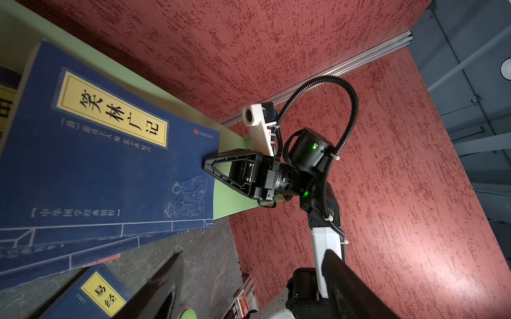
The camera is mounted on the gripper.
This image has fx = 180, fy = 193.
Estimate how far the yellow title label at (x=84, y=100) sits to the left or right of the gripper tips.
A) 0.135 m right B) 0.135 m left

B

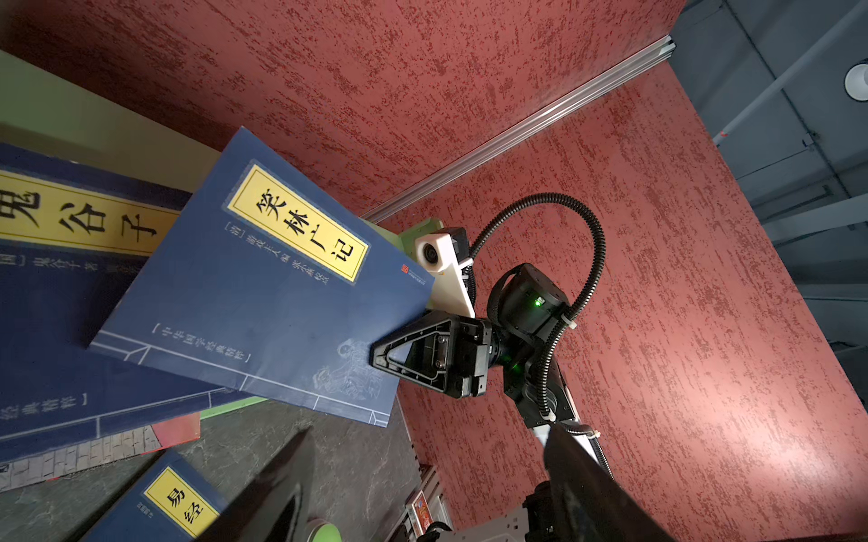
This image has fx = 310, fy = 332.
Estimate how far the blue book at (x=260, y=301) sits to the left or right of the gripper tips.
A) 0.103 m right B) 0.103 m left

B

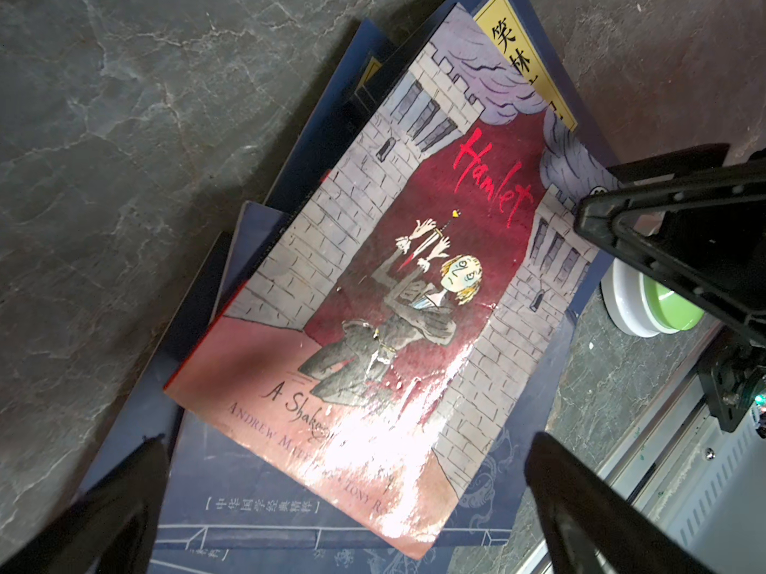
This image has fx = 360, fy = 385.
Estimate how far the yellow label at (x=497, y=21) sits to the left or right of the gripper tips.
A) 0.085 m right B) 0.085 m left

A

